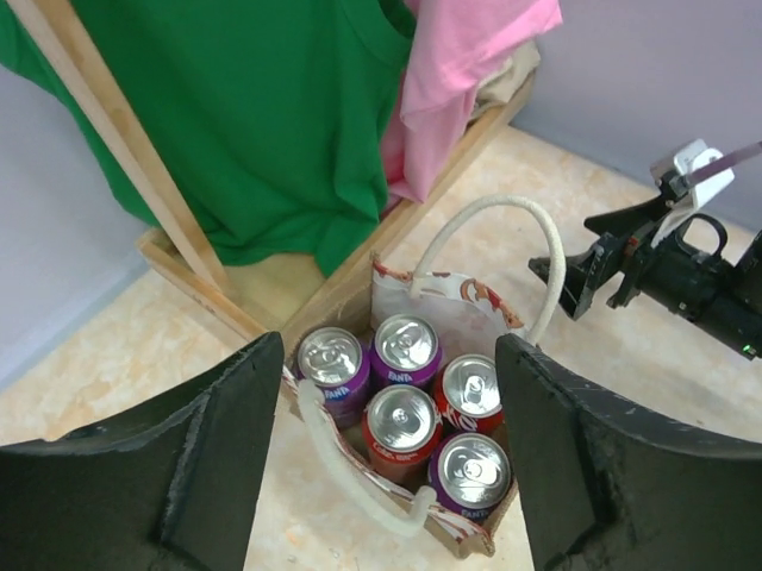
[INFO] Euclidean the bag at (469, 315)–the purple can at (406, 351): 2.8 in.
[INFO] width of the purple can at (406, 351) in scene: 2.4 in.
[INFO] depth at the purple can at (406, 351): 15.6 in.
